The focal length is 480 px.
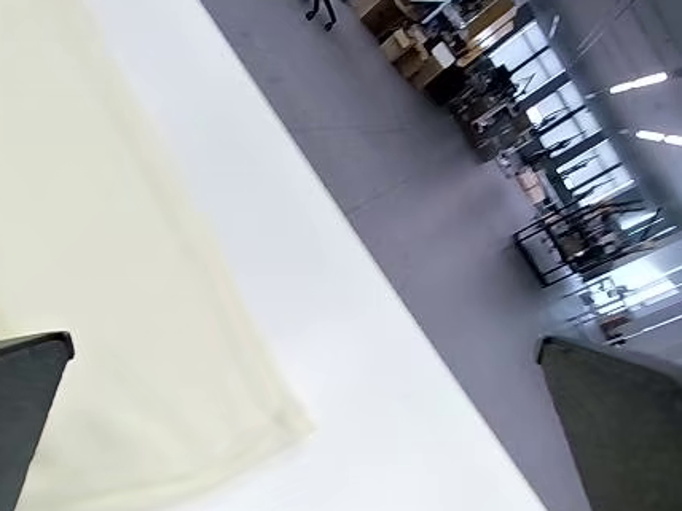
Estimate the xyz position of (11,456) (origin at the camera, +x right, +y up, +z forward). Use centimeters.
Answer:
(-5.4, -3.3, 7.3)

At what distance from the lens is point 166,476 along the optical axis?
160 mm

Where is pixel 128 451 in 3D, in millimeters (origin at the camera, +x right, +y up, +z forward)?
(-73, -67, 154)

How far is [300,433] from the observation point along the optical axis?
0.229 metres

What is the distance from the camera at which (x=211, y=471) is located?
17.6 cm

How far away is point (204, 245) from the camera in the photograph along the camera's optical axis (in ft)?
0.841

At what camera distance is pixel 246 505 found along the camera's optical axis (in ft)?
0.591

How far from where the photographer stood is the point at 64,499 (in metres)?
0.129

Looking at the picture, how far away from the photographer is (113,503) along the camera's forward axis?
14.0cm

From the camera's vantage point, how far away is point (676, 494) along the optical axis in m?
0.060

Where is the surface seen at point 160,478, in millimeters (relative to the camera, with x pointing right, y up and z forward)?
(-63, -78, 158)

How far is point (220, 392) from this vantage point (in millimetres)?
205
